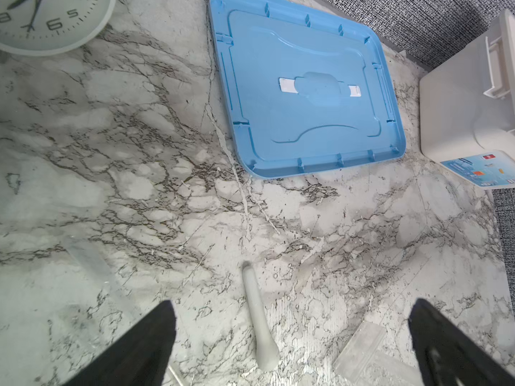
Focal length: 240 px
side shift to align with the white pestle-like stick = Left 2 centimeters.
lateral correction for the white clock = Left.
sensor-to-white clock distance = 18 centimeters.
